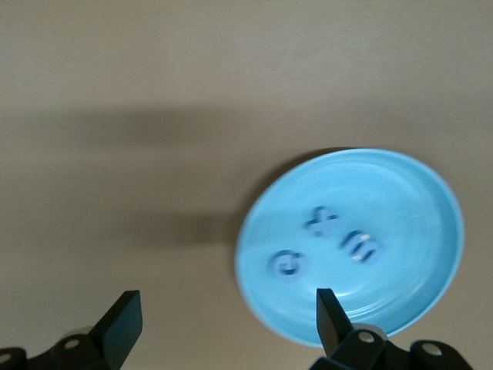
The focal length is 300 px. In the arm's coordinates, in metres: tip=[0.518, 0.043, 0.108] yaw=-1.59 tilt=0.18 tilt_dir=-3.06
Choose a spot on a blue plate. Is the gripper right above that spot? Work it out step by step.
Blue plate: at (416, 200)
Spot straight below the gripper: (232, 216)
Offset right in the picture ≈ 0.164 m
Offset up in the picture ≈ 0.014 m
Picture right, in the arm's axes = (cos(yaw), sin(yaw)) = (cos(-1.59), sin(-1.59)) = (-0.019, -1.000)
Picture up, in the arm's axes = (-sin(yaw), cos(yaw)) = (1.000, -0.019)
Move = offset right * picture right + offset up * picture up = 0.164 * (-0.019, -1.000) + 0.014 * (1.000, -0.019) = (0.011, -0.164) m
Target = tip + move = (0.518, 0.043) + (0.011, -0.164) = (0.529, -0.121) m
Distance to move = sqrt(0.011^2 + (-0.164)^2) = 0.164 m
Lined up (within 0.02 m)? 0.164 >= 0.02, so no
